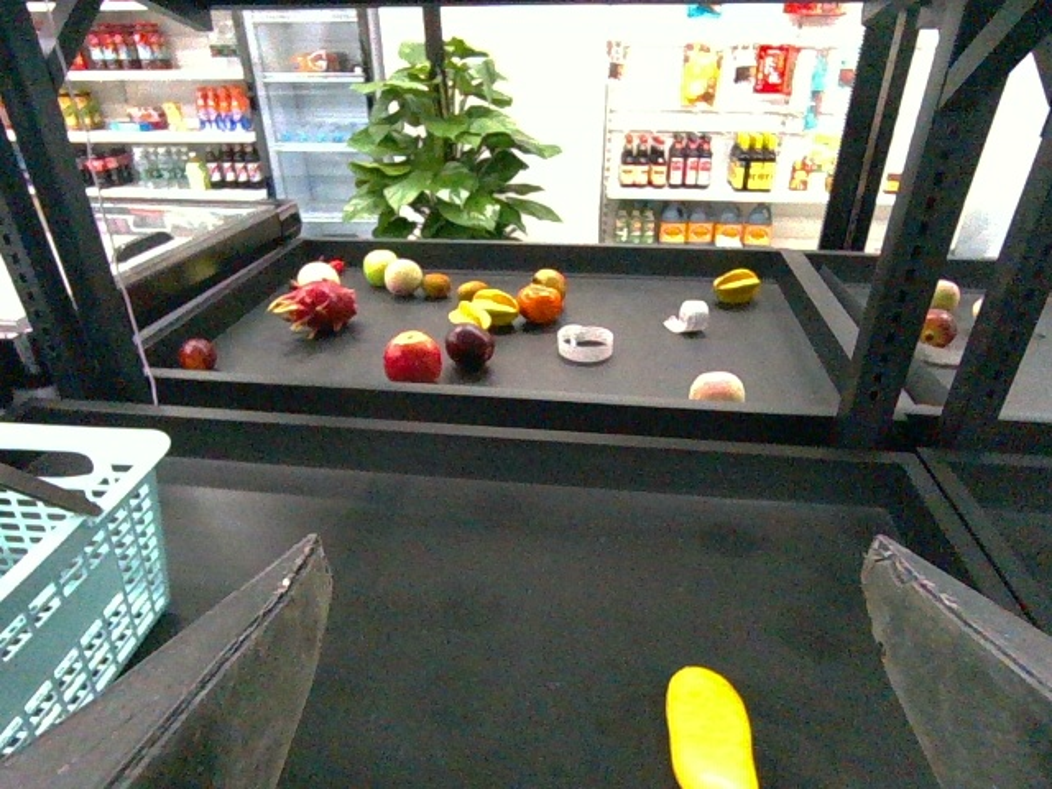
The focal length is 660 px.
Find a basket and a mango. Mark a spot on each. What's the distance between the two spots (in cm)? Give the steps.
Basket: at (74, 566), depth: about 50.3 cm
Mango: at (710, 727), depth: about 50.7 cm
Difference across the image: about 51.0 cm
Depth difference = 50.7 - 50.3 = 0.4 cm
Total distance = sqrt(difference across the image^2 + depth difference^2) = sqrt(51.0^2 + 0.4^2) = 51.0 cm
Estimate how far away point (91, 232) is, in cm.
85.2
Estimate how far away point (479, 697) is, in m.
0.581
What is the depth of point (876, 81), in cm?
156.4
